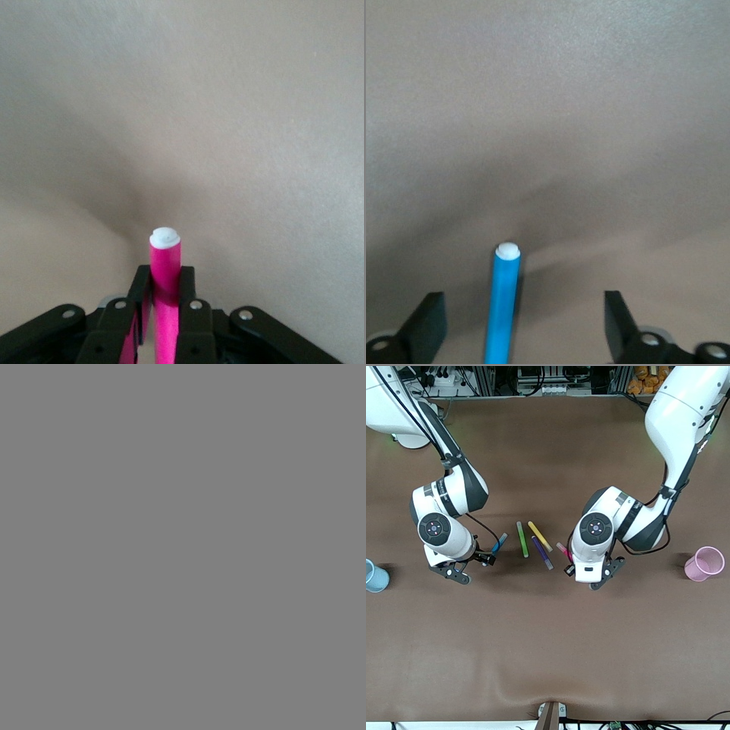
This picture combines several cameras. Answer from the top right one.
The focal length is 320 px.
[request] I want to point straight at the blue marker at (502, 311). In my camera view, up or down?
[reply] Down
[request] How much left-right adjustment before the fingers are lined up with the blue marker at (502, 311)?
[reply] 1.7 cm to the left
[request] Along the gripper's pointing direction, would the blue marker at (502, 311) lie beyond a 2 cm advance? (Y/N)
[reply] Y
